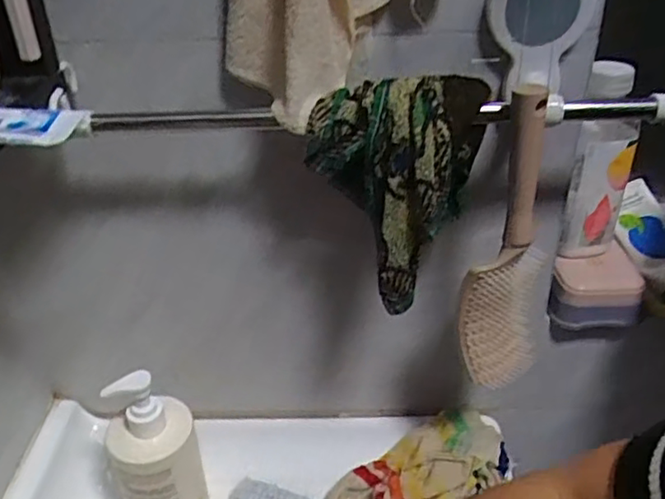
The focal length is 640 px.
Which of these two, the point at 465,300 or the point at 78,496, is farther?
the point at 78,496

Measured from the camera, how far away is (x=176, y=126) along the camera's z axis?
1.574ft

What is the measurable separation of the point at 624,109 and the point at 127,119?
36.3 centimetres

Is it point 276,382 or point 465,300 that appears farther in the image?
point 276,382

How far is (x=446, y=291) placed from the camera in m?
0.62

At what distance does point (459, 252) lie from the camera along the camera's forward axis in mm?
588

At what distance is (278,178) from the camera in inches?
20.21

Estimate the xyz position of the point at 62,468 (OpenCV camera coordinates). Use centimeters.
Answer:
(-27.3, 22.1, 64.8)

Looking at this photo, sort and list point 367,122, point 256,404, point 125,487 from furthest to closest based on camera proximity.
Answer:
point 256,404 > point 125,487 > point 367,122

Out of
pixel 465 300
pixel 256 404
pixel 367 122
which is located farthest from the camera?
pixel 256 404

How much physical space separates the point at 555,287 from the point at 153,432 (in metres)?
0.40

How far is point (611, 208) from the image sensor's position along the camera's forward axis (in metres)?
0.61

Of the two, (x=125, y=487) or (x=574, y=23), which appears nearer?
(x=574, y=23)

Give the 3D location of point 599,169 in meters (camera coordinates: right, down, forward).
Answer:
(0.244, -0.073, 0.586)

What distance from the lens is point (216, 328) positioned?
0.66 m

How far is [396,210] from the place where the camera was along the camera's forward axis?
45.3cm

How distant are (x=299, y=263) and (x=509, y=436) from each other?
0.33 meters

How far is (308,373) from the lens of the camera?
68.3cm

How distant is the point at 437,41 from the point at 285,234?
0.679 feet

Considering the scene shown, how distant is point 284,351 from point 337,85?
0.31 metres

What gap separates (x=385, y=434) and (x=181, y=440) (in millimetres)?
236

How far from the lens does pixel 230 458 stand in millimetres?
694

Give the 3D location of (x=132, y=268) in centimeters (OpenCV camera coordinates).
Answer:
(-19.2, 1.8, 61.7)
